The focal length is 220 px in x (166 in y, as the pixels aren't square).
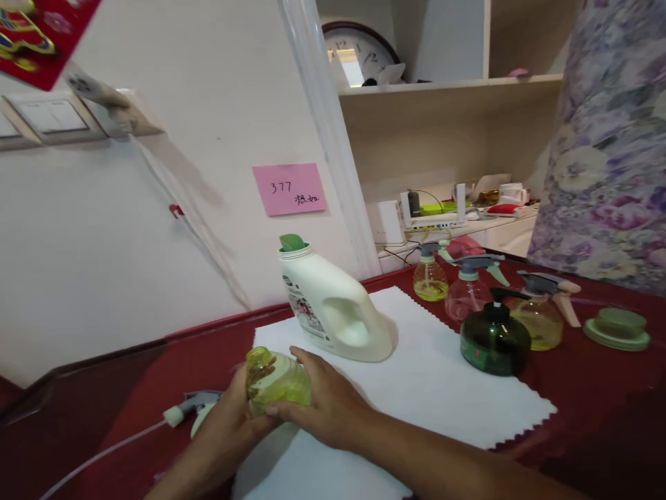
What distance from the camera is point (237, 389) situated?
0.28 m

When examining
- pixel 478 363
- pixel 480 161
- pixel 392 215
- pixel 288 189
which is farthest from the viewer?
pixel 480 161

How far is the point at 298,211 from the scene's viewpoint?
0.52 metres

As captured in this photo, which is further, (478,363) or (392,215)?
(392,215)

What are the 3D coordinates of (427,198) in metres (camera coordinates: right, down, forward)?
(0.397, -0.287, 0.891)

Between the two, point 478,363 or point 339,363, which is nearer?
point 478,363

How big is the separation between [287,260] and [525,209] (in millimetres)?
861

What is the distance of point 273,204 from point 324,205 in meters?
0.12

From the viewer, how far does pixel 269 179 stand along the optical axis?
484mm

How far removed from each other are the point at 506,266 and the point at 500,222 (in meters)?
0.26

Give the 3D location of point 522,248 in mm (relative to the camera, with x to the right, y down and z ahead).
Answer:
(734, -9, 800)

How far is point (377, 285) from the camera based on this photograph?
605 mm

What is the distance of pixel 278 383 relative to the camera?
34.9 cm

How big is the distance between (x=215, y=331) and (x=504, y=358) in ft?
2.08

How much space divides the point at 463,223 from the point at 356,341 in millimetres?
640

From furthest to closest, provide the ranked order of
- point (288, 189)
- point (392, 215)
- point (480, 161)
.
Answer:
1. point (480, 161)
2. point (392, 215)
3. point (288, 189)

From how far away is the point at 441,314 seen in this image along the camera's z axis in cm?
44.1

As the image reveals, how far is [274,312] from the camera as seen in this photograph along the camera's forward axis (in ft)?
2.03

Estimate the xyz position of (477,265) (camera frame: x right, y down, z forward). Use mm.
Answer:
(244, 34, 354)

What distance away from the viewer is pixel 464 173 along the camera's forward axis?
1.03 m

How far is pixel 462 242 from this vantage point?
0.67 meters

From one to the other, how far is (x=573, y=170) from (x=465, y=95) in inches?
34.21
